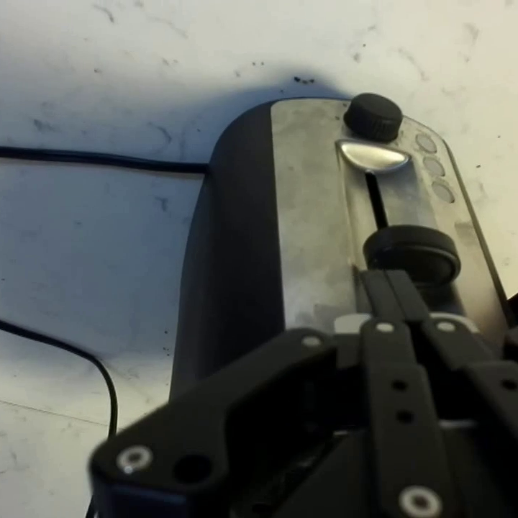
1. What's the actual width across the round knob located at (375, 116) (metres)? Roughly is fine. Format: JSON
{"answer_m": 0.03}
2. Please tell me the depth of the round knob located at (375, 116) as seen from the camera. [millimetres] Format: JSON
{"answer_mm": 252}
